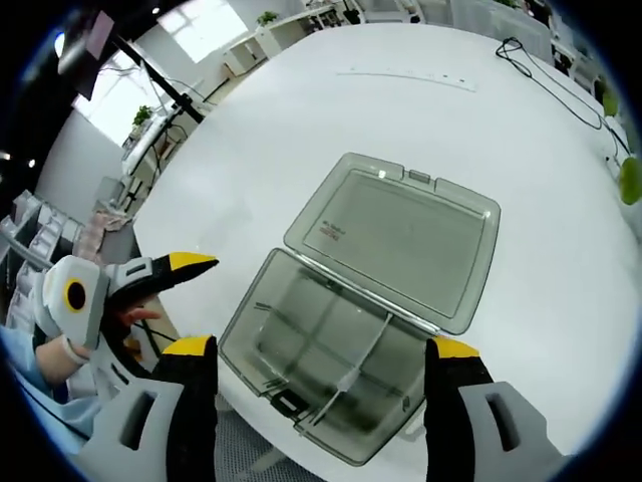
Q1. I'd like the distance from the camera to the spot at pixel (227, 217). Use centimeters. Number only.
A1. 28.7

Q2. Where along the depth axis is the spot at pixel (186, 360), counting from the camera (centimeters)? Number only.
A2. 9.8

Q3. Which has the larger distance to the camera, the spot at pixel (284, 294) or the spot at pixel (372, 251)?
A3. spot at pixel (284, 294)

